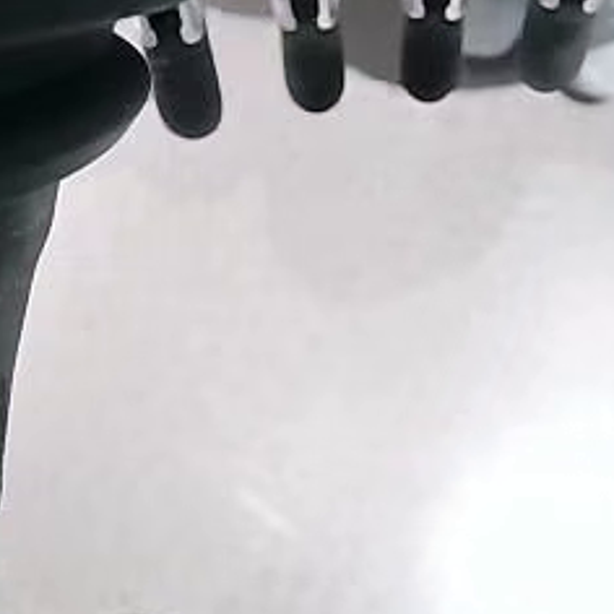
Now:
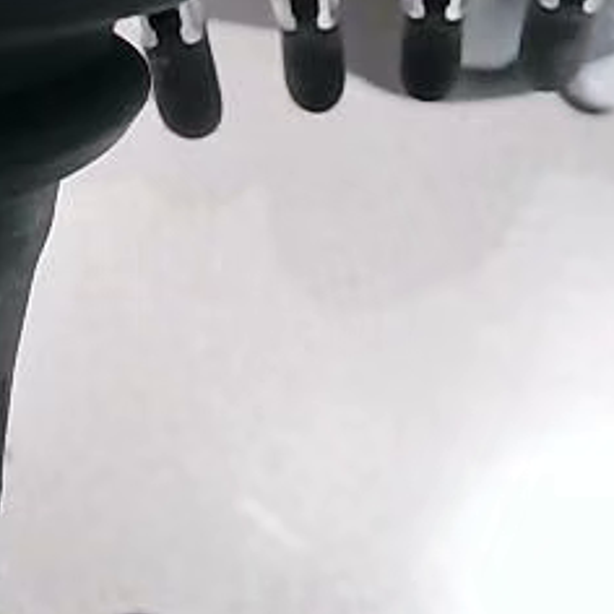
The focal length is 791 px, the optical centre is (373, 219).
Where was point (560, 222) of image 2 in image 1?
[558, 213]
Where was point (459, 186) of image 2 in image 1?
[456, 178]
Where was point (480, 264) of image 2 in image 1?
[478, 256]
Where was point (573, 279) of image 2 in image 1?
[572, 271]
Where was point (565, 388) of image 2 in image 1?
[566, 381]
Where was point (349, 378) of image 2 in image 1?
[349, 373]
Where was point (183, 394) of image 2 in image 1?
[180, 392]
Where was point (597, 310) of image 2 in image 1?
[596, 302]
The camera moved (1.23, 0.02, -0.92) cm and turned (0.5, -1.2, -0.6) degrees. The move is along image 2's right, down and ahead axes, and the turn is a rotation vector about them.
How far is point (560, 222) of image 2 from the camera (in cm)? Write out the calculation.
Same point in image 1: (558, 213)
Lens distortion: small
Corrected for the turn = (558, 213) rotated by (-0.5, 1.2, 0.6) degrees = (576, 222)
Shift in x = 576 - 560 = 16 px
Pixels from centre = 576 - 373 = 203 px
Depth = (focal length * move right - pixels from centre * move ahead) / shift = (791 * 1.23 - 203 * (-0.92)) / 16 = (972.93 - (-186.76)) / 16 = 1159.69 / 16 = 72.5 cm
